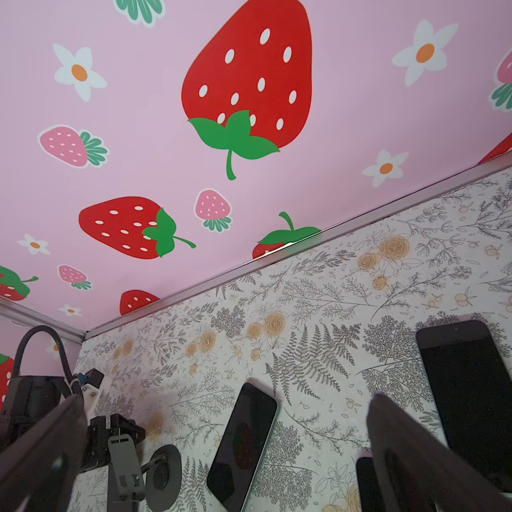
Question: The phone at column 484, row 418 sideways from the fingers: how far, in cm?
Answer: 25.7 cm to the right

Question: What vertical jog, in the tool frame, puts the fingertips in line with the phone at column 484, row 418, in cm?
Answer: 18.2 cm down

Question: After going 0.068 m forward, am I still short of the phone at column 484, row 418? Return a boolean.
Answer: true

